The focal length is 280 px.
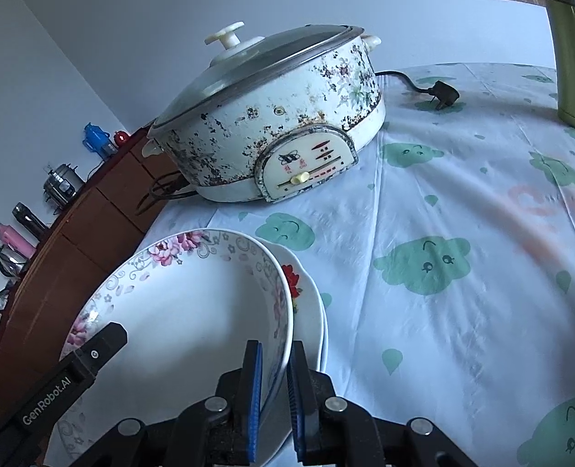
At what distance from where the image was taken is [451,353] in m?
0.121

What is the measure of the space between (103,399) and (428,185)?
0.296m

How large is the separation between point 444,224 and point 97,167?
249.2 cm

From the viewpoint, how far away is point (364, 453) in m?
0.050

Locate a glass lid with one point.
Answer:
[263,62]

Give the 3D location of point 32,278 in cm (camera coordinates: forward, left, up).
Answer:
(110.9, 146.0, -18.9)

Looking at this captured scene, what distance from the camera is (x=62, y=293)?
50.12 inches

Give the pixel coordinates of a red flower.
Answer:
[291,280]

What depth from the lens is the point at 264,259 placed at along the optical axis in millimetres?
155

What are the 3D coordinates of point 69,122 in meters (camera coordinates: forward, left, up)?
(1.676, 1.748, 1.017)

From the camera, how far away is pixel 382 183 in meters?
0.238

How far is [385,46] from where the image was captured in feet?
3.928

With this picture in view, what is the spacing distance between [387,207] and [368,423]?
0.179m

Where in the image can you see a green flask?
(570, 53)

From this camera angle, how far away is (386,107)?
341 mm

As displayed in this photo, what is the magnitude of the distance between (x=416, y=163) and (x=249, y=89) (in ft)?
0.523

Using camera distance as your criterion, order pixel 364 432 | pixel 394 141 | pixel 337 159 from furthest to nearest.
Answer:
pixel 394 141 → pixel 337 159 → pixel 364 432

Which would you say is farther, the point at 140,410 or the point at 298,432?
the point at 140,410

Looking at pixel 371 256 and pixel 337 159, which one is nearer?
pixel 371 256

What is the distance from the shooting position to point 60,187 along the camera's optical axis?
138.0cm
